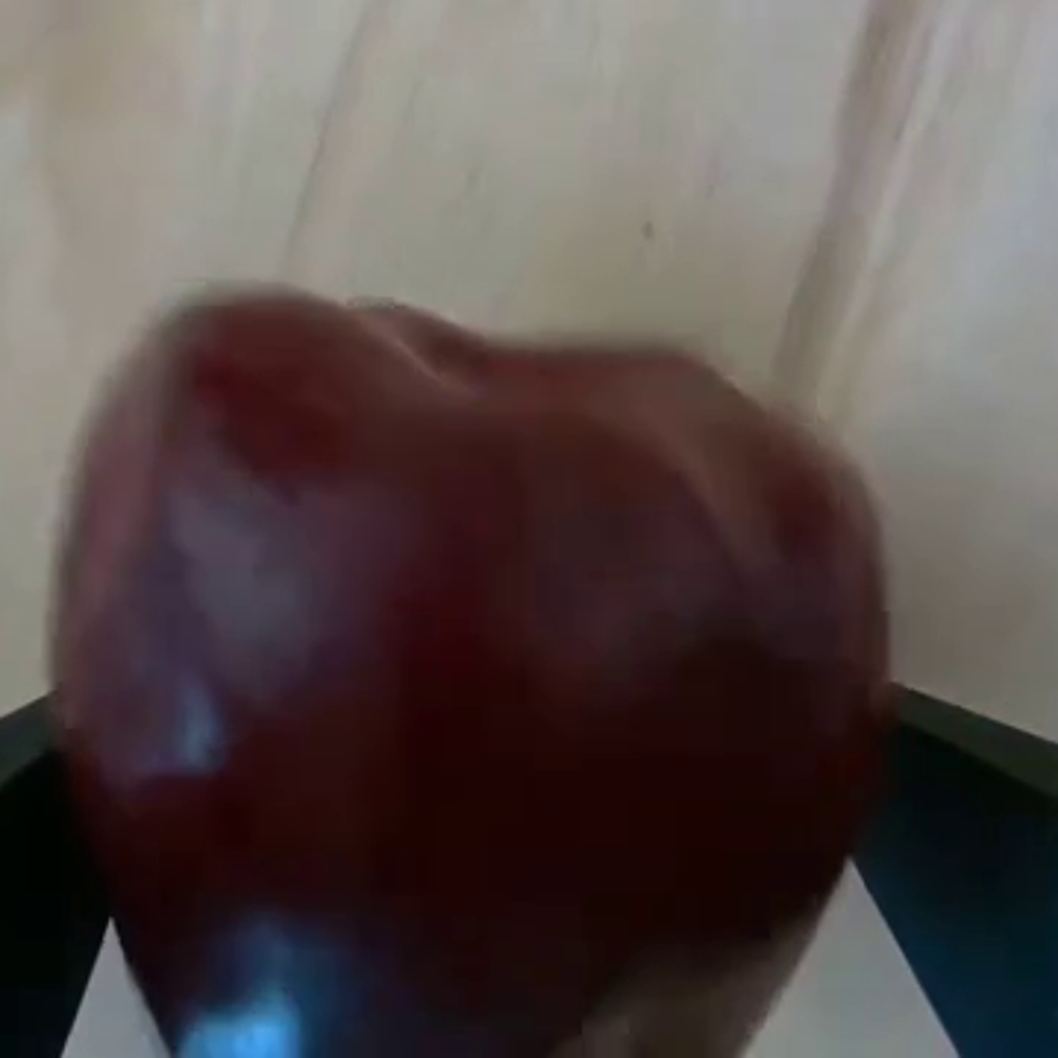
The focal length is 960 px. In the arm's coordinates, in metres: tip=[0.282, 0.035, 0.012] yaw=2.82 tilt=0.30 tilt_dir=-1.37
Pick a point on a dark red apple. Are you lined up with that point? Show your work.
Dark red apple: pixel (465, 662)
Where the gripper would land: (490, 703)
Error right in the image ≈ 0.002 m
Error up in the image ≈ 0.014 m
Image right, in the arm's axes = (cos(yaw), sin(yaw)) = (cos(2.82), sin(2.82)) = (-0.949, 0.316)
Image up, in the arm's axes = (-sin(yaw), cos(yaw)) = (-0.316, -0.949)
Move = error right · image right + error up · image up = 0.002 · (-0.949, 0.316) + 0.014 · (-0.316, -0.949) = (-0.006, -0.013) m
Goal = tip + move = (0.282, 0.035) + (-0.006, -0.013) = (0.276, 0.022) m
Length of the move = √((-0.006)² + (-0.013)²) = 0.014 m
Lined up (within 0.02 m)? 0.014 < 0.02, so yes
